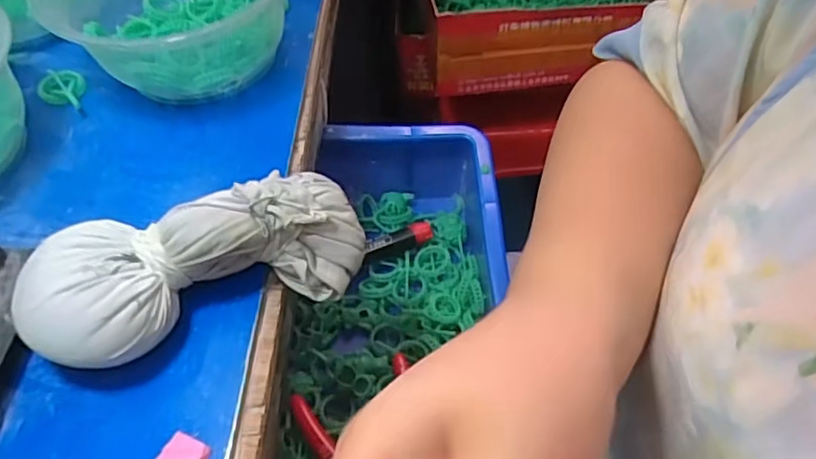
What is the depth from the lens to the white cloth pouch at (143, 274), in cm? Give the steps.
Edges: (12, 323), (357, 214)
True size across the view ≈ 16.1 cm
Apparent size = √((357 - 12)² + (323 - 214)²) = 362 px
Focal length ≈ 610 px
Distance = focal length · true size / apparent size = 610 · 16.1 / 362 = 27.1 cm
